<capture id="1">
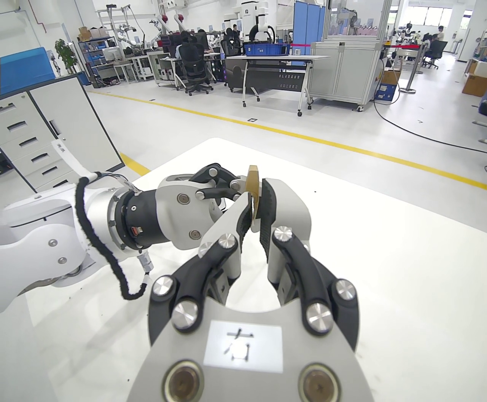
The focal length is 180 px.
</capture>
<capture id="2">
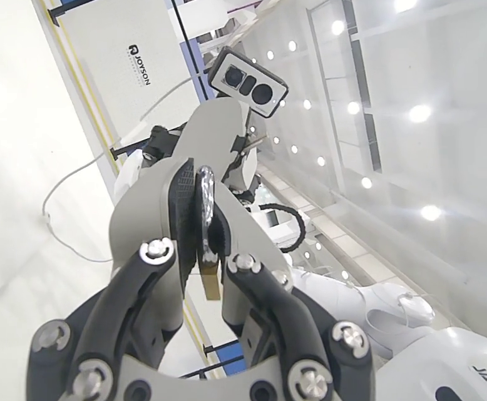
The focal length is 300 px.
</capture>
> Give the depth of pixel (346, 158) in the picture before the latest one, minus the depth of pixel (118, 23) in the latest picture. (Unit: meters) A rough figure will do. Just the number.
-0.9
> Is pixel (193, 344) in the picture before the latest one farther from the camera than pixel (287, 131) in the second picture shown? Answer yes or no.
No
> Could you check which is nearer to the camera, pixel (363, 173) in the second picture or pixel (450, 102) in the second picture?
pixel (450, 102) in the second picture
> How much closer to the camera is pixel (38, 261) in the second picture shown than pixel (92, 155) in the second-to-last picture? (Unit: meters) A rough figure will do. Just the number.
1.3
